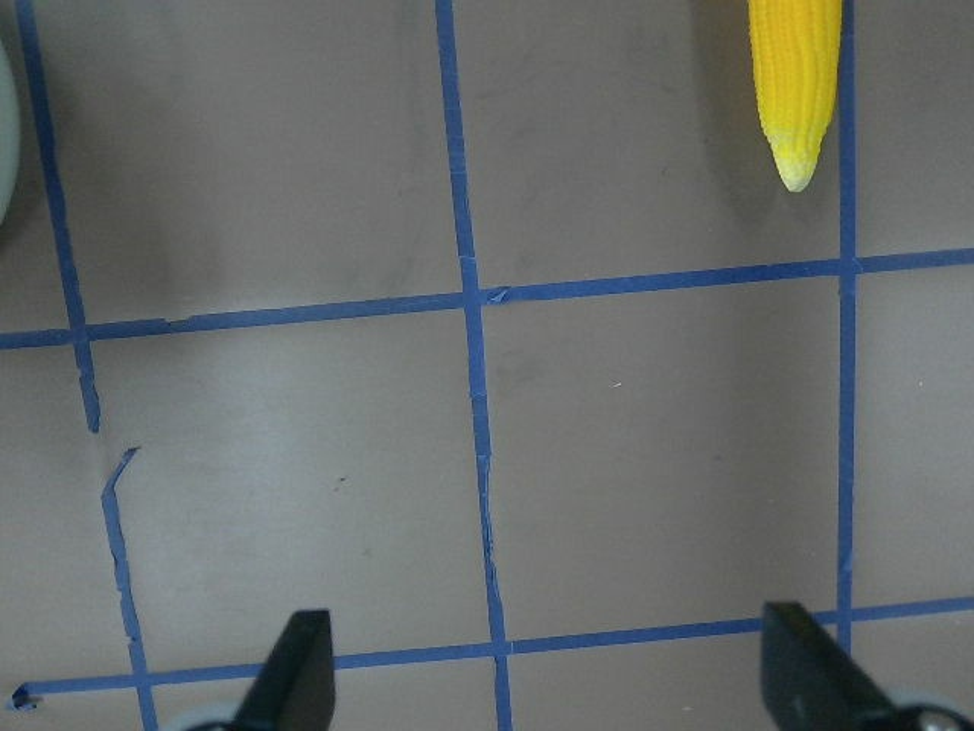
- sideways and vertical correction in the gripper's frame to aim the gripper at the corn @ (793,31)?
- Right: 150 millimeters, up: 216 millimeters.
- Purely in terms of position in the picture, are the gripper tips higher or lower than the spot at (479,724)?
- Higher.
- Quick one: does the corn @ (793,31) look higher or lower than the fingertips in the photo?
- Higher.
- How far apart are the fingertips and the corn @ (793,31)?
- About 359 millimeters.
